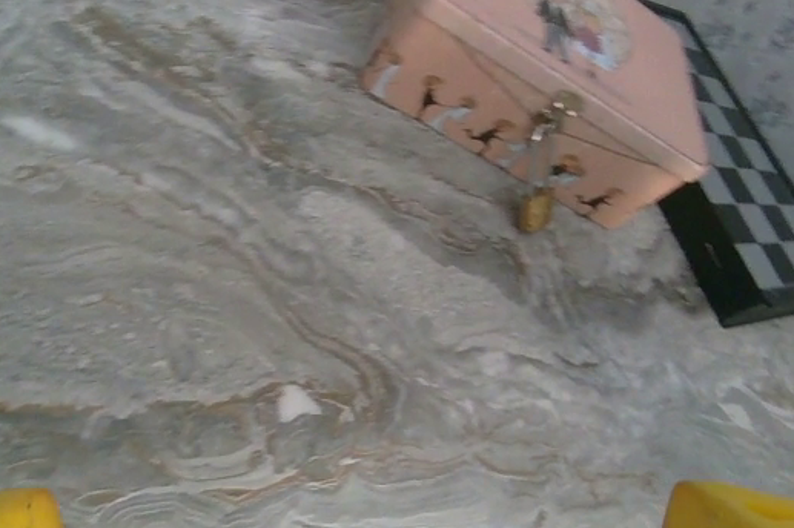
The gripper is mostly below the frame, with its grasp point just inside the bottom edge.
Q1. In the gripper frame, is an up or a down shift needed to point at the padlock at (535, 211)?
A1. Down

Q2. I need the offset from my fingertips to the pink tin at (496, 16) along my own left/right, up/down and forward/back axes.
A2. 8.6 centimeters to the right, 6.6 centimeters up, 34.4 centimeters forward

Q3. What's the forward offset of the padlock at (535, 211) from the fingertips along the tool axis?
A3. Approximately 33.3 centimeters

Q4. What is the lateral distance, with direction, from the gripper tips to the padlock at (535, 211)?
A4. 12.3 centimeters to the right

